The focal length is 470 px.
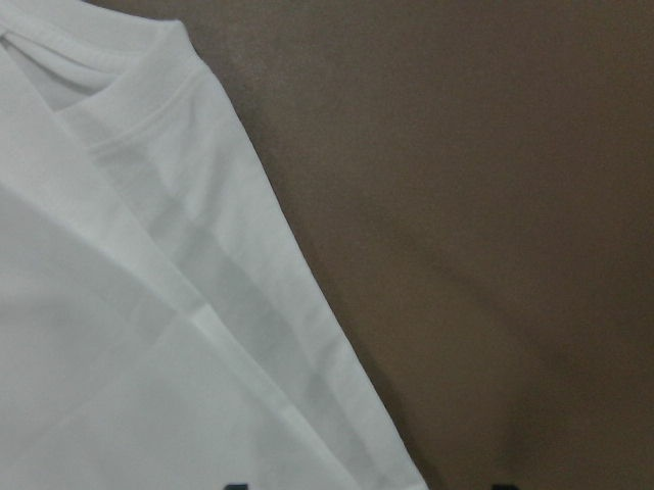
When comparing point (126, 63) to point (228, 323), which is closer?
point (228, 323)

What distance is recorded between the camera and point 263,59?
0.191 metres

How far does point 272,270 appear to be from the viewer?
6.72 inches

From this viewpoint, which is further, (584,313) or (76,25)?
(76,25)

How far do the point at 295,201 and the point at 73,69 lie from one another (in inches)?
4.36

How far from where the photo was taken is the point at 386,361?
16.3 centimetres

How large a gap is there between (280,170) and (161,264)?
56mm

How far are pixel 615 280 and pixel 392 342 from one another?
79 mm

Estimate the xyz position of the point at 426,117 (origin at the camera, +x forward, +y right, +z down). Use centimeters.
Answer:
(17.9, 3.7, -4.8)

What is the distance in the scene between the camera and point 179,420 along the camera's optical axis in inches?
6.44

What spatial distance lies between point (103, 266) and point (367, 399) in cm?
10.8

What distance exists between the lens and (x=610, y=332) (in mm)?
158

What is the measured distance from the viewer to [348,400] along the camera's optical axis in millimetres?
159

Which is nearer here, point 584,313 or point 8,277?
point 584,313

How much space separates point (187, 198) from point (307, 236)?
4.8 centimetres

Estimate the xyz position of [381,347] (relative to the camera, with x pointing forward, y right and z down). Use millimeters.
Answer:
(164, 19, 36)

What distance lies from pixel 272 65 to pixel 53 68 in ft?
0.303

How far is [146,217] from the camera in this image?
17.9 cm

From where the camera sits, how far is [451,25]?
0.186m

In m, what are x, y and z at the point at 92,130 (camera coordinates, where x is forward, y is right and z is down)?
(0.188, -0.094, -0.045)

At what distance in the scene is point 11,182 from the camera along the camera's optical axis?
188mm
